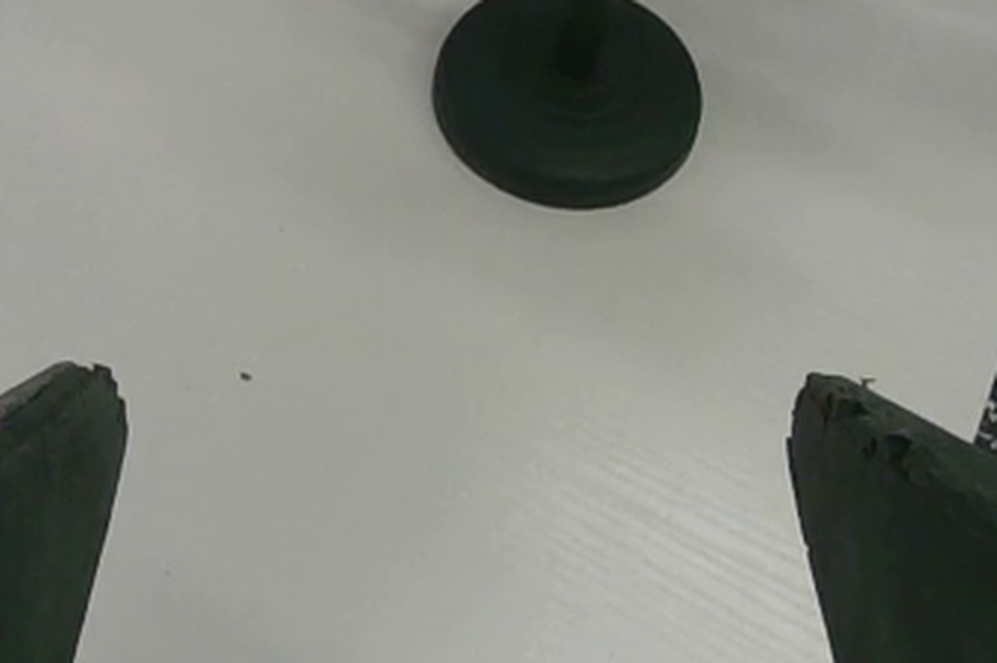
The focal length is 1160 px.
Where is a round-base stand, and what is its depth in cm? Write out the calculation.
Pixel: (564, 142)
Edges: (437, 64), (696, 129)
Size in pixels = √((696 - 437)² + (129 - 64)²) = 267 px
Real size ≈ 10.6 cm
Depth = focal length · real size / size in pixels = 1160 · 10.6 / 267 = 46.1 cm
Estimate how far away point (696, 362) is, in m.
0.416
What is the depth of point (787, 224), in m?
0.453
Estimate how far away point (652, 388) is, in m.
0.409
